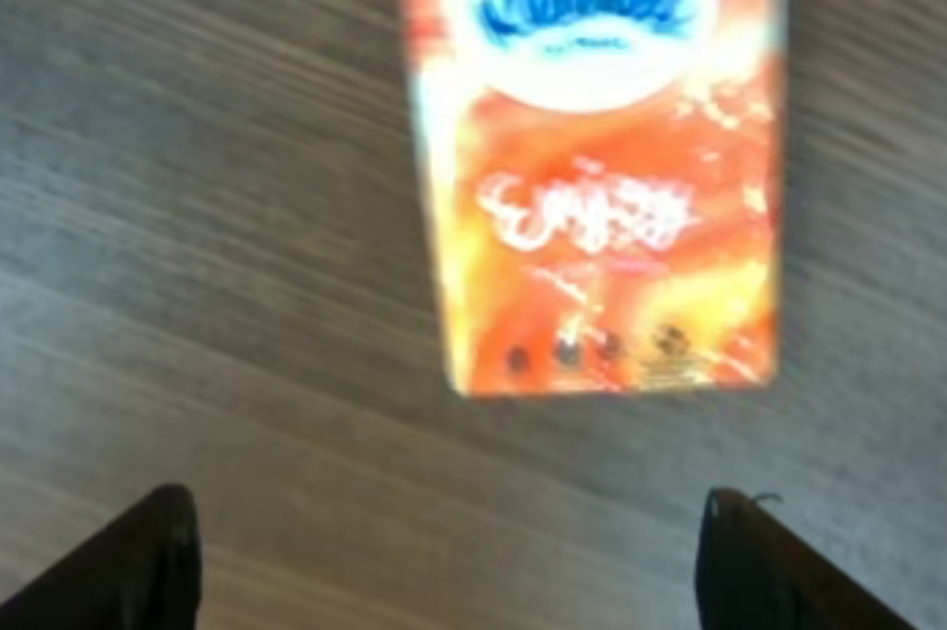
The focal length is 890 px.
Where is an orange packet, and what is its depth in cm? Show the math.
Pixel: (593, 20)
Opposite edges: (418, 156), (778, 141)
Span in pixels = sqrt((778 - 418)^2 + (156 - 141)^2) = 360 px
Actual span: about 5.3 cm
Distance from the camera = focal length * actual span / span in pixels = 890 * 5.3 / 360 = 13.1 cm
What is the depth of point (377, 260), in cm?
16.7
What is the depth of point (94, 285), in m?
0.172
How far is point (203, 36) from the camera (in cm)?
15.4
